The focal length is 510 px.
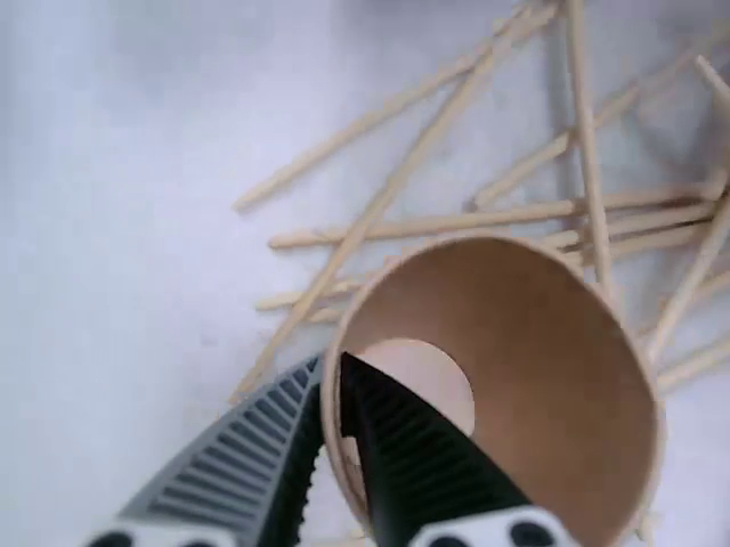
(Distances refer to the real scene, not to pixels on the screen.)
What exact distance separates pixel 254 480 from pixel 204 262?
0.166 meters

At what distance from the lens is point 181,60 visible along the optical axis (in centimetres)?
23.6

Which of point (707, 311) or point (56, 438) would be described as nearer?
point (707, 311)

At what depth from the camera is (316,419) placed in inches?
4.45

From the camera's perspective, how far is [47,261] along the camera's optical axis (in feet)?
0.900

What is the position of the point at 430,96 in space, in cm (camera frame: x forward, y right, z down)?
(20.1, 2.6, -7.0)

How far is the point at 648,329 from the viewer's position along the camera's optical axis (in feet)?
0.595

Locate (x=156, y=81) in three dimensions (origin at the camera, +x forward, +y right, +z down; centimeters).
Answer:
(24.2, -9.7, -9.0)

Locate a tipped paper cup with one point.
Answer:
[524,353]

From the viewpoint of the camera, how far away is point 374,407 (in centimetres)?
10.9

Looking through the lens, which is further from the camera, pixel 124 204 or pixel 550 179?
pixel 124 204

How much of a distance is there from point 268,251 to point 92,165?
0.108m

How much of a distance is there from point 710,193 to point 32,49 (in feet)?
1.035

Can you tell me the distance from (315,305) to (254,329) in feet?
0.105

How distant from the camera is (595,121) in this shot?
7.20 inches

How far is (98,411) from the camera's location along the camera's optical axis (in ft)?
0.872

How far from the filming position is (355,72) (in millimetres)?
210
